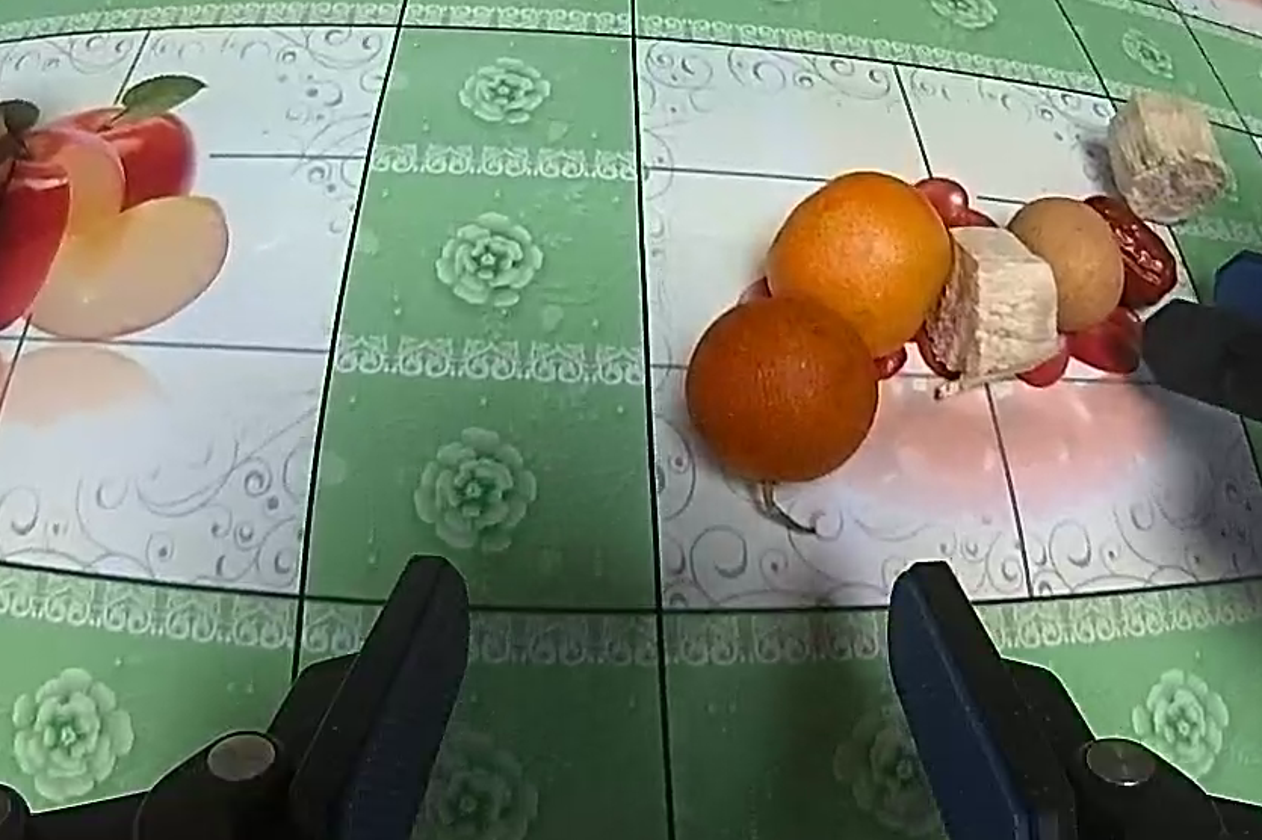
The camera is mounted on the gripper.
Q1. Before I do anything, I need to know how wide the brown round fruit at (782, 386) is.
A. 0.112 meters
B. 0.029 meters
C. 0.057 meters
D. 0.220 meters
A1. B. 0.029 meters

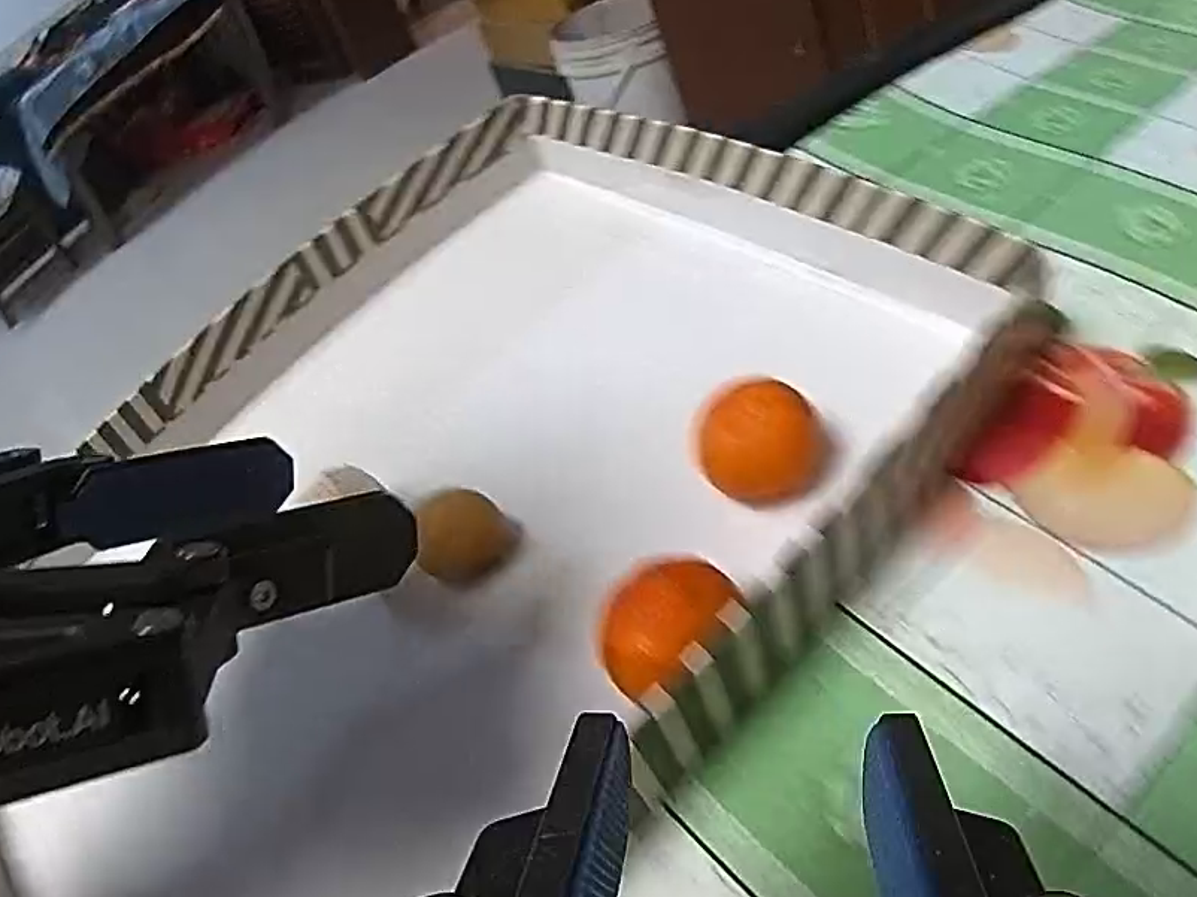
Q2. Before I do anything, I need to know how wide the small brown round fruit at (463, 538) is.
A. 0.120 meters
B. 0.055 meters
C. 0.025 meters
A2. C. 0.025 meters

